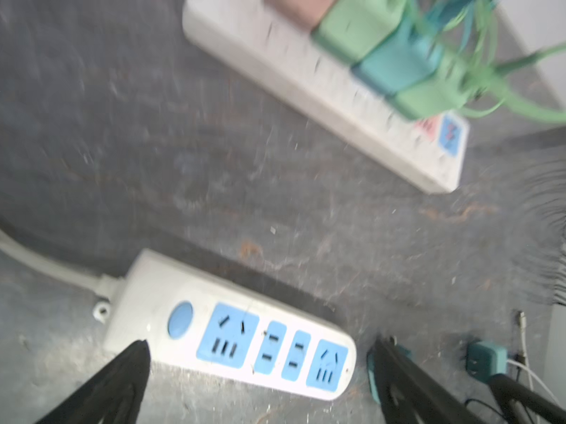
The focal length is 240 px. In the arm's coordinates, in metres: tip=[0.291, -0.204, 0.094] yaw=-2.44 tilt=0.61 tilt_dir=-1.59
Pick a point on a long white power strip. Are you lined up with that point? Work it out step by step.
Long white power strip: pixel (215, 329)
Spot straight below the gripper: (216, 298)
Offset right in the picture ≈ -0.001 m
Offset up in the picture ≈ -0.018 m
Picture right, in the arm's axes = (cos(yaw), sin(yaw)) = (cos(-2.44), sin(-2.44)) = (-0.764, -0.645)
Picture up, in the arm's axes = (-sin(yaw), cos(yaw)) = (0.645, -0.764)
Move = offset right × picture right + offset up × picture up = -0.001 × (-0.764, -0.645) + (-0.018) × (0.645, -0.764) = (-0.011, 0.014) m
New position = tip + move = (0.291, -0.204) + (-0.011, 0.014) = (0.280, -0.190) m
Distance to move = √((-0.011)² + 0.014²) = 0.018 m
Lined up (within 0.02 m)? 0.018 < 0.02, so yes
